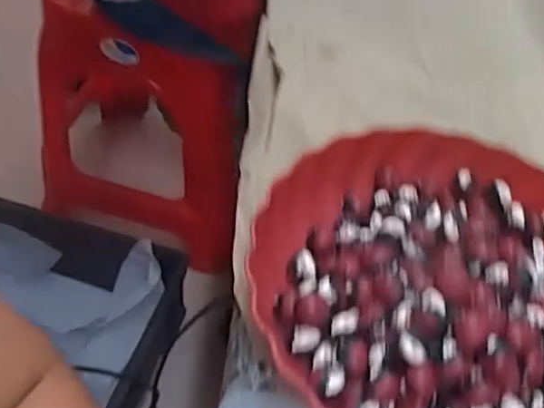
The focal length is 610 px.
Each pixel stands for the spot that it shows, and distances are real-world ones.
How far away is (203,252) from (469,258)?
35.81 inches

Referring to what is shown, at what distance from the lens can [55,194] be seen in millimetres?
1198

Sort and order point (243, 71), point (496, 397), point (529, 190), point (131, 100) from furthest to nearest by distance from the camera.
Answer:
1. point (131, 100)
2. point (243, 71)
3. point (529, 190)
4. point (496, 397)

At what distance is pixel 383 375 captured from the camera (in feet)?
0.998

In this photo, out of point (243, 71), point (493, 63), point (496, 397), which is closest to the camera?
point (496, 397)

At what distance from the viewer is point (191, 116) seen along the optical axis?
102.8 centimetres

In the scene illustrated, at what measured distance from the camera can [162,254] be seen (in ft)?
3.442

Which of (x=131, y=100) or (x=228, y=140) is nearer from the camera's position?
(x=228, y=140)

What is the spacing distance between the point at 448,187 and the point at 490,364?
179mm

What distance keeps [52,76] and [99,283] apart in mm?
365

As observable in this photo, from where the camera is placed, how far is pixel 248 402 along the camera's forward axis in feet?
1.100

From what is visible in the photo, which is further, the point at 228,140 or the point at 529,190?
the point at 228,140

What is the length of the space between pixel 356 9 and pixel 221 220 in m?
0.630

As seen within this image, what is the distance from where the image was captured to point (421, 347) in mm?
301

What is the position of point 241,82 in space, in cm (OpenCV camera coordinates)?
(-4.1, -17.5, 92.6)

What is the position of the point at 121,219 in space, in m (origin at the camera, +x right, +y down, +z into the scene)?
(-0.285, 0.035, 1.219)

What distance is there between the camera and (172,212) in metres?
1.183

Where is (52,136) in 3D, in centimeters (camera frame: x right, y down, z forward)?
(-38.2, -11.4, 114.1)

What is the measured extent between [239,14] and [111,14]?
219mm

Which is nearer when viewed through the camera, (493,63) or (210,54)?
(493,63)

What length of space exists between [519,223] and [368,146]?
0.115 metres

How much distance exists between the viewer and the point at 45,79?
1.074m

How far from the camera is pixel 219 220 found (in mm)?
1167
